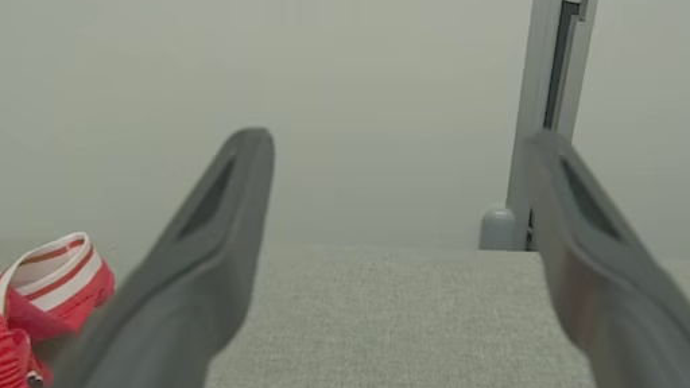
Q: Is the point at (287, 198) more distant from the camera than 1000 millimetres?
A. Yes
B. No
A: B.
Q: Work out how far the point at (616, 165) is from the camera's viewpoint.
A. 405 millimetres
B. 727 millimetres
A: B.
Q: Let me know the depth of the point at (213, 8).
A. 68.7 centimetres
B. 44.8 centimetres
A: A.
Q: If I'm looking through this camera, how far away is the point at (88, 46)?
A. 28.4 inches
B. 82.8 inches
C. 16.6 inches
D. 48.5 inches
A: A.
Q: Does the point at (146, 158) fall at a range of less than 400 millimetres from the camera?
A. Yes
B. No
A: B.
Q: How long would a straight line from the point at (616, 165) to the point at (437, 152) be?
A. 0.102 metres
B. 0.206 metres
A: B.
